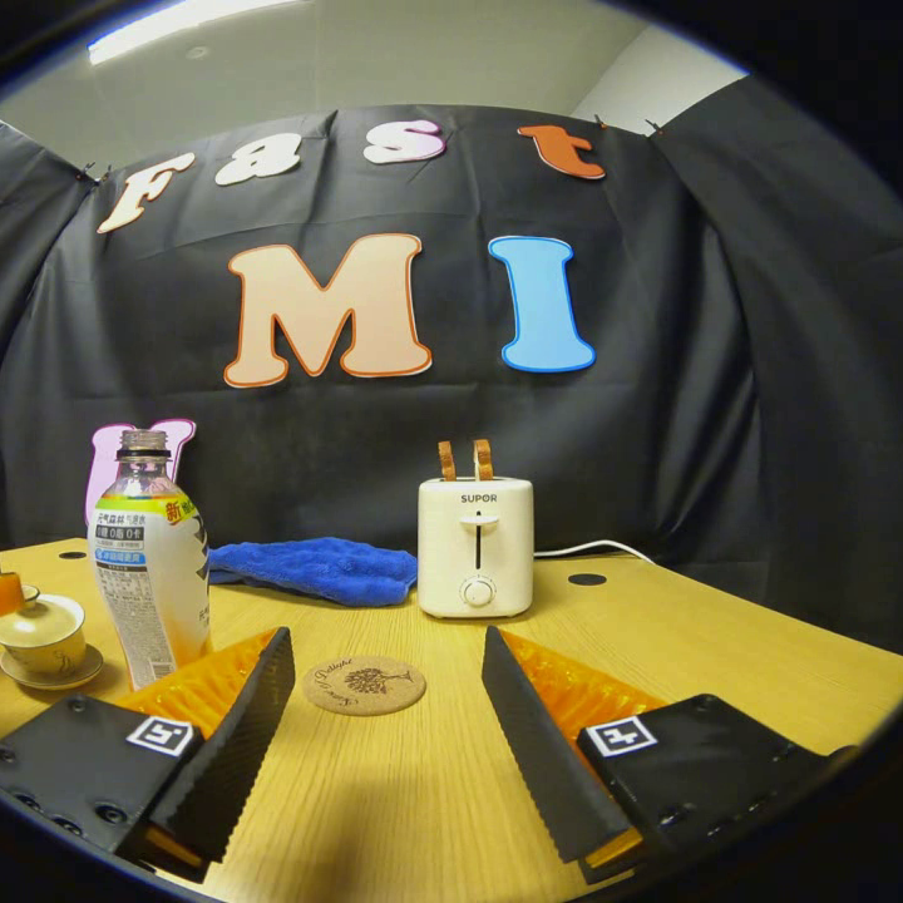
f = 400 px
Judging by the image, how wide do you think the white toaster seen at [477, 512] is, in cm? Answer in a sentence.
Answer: The width across the white toaster seen at [477, 512] works out to 13 centimetres.
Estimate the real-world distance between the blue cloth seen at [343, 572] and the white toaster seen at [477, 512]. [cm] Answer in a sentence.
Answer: Taking depth into account, the blue cloth seen at [343, 572] and the white toaster seen at [477, 512] are 22 centimetres apart.
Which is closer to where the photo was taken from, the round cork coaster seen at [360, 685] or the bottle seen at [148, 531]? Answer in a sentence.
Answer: The round cork coaster seen at [360, 685] and the bottle seen at [148, 531] differ in depth, and the closer of them is the bottle.
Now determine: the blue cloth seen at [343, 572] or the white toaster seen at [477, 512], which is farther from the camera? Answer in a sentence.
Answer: Ranking the blue cloth seen at [343, 572] and the white toaster seen at [477, 512] by depth, the farther comes out as the blue cloth.
